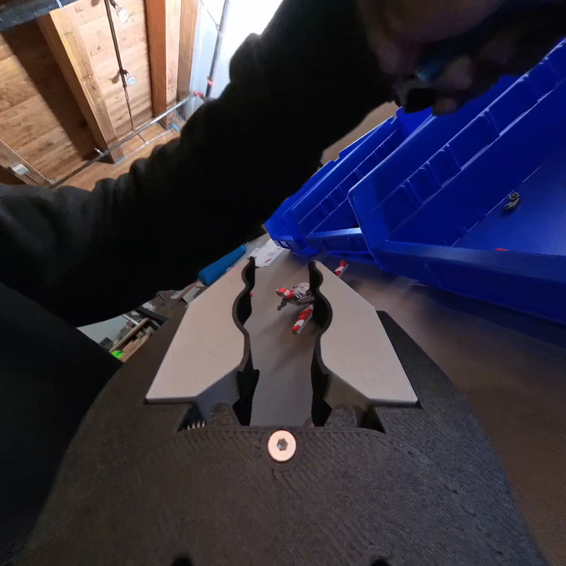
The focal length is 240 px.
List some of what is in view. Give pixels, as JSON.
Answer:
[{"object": "table", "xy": [459, 383]}, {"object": "blue cylinder", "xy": [222, 266]}]

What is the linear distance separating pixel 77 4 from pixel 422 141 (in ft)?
13.094

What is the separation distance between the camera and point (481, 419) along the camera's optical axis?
0.387 ft

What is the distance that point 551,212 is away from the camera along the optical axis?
0.177 metres

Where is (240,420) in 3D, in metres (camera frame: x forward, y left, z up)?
(0.224, 0.040, -0.129)

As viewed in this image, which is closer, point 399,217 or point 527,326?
point 527,326

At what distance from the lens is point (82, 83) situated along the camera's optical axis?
8.722 ft

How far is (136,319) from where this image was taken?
4580mm

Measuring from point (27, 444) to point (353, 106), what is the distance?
1.044 ft

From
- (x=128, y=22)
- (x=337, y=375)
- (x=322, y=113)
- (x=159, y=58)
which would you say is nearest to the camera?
(x=337, y=375)

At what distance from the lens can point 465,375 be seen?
0.451 feet

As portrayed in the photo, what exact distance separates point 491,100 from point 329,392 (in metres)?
0.288

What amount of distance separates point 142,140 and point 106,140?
3.464 feet

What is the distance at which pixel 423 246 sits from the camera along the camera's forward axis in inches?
6.50

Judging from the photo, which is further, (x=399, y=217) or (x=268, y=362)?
(x=268, y=362)

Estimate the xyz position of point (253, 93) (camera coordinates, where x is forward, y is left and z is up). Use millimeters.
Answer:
(156, 19, 125)

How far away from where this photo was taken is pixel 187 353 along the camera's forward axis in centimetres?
7.5

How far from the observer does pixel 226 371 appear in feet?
0.228
